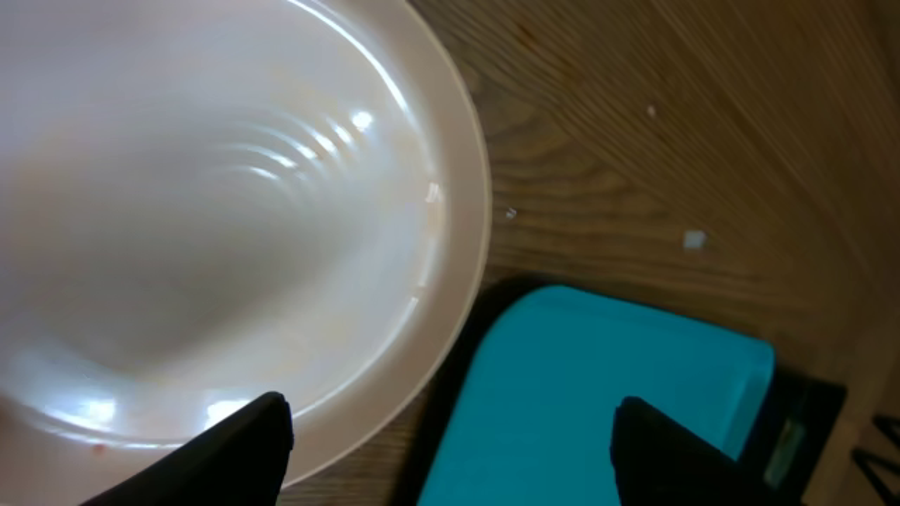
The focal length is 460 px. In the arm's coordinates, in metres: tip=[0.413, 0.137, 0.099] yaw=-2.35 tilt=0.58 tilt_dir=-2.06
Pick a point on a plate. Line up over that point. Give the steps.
Plate: at (245, 177)
Where the gripper would land: (306, 270)
Error right in the picture ~ -0.019 m
Error up in the picture ~ 0.038 m
Picture right, in the arm's axes = (cos(yaw), sin(yaw)) = (cos(-2.35), sin(-2.35)) = (-0.703, -0.711)
Picture up, in the arm's axes = (-sin(yaw), cos(yaw)) = (0.711, -0.703)
Move = error right * picture right + error up * picture up = -0.019 * (-0.703, -0.711) + 0.038 * (0.711, -0.703) = (0.040, -0.013) m
Target = tip + move = (0.413, 0.137) + (0.040, -0.013) = (0.453, 0.124) m
Distance to move = sqrt(0.040**2 + (-0.013)**2) = 0.042 m
Lined up before the move (within 0.02 m)? 0.042 >= 0.02, so no
